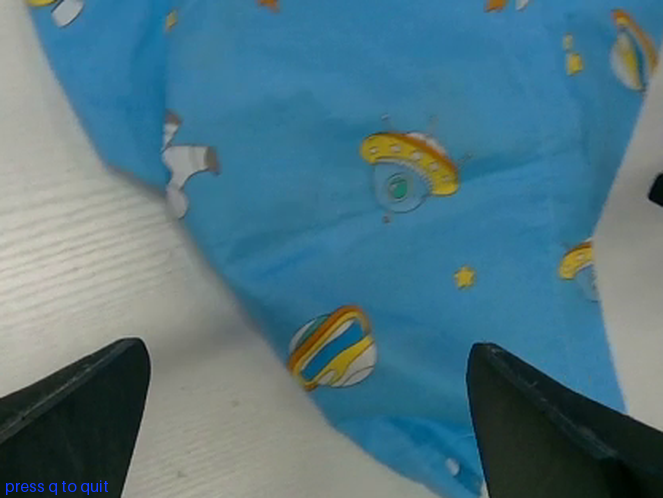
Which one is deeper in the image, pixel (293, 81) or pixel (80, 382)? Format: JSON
{"estimate": "pixel (293, 81)"}
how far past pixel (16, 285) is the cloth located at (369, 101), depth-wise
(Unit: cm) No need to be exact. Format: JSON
{"estimate_cm": 6}
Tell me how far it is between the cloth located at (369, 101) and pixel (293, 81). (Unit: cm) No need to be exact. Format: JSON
{"estimate_cm": 4}
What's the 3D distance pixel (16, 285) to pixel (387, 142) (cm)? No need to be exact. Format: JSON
{"estimate_cm": 18}
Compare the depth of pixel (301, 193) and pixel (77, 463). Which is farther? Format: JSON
{"estimate": "pixel (301, 193)"}
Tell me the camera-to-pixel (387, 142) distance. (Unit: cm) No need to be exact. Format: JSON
{"estimate_cm": 32}
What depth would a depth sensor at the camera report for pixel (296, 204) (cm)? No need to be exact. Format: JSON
{"estimate_cm": 30}
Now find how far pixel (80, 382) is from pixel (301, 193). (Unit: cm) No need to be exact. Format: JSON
{"estimate_cm": 20}
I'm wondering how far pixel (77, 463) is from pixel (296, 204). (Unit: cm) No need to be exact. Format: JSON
{"estimate_cm": 20}
